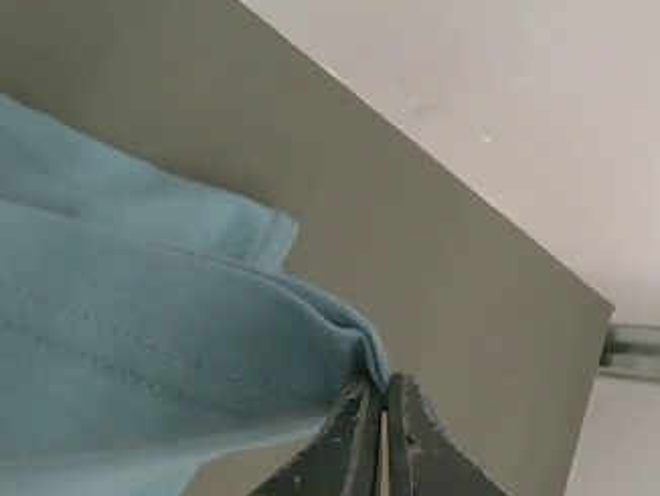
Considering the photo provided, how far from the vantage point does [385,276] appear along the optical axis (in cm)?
35.2

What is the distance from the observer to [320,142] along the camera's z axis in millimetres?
330

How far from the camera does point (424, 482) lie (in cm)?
9.0

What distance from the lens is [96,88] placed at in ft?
0.887

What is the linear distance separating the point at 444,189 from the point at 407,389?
255 millimetres

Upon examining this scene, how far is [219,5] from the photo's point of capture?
30.1 cm

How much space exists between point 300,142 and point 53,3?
104 millimetres

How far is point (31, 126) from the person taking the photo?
0.252 meters

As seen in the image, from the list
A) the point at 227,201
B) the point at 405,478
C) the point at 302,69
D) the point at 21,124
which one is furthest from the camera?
the point at 302,69

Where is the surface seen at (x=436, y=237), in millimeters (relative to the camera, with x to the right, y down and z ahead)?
(51, -5, 373)

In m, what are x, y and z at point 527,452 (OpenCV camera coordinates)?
(0.107, 0.111, 0.419)

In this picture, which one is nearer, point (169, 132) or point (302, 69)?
point (169, 132)

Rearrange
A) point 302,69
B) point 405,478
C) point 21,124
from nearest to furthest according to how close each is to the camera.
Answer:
1. point 405,478
2. point 21,124
3. point 302,69

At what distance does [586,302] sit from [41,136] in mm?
318

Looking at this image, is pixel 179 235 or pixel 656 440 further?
pixel 656 440

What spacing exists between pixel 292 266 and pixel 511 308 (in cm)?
14.3

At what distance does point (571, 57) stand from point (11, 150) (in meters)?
0.183

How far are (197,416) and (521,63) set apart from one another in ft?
0.590

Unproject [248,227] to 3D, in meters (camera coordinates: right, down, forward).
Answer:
(-0.028, -0.007, 0.284)

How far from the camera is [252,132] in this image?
0.309m

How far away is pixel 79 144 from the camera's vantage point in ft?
0.857

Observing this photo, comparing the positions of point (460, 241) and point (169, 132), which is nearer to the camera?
point (169, 132)

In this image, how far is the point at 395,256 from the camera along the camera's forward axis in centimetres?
35.7
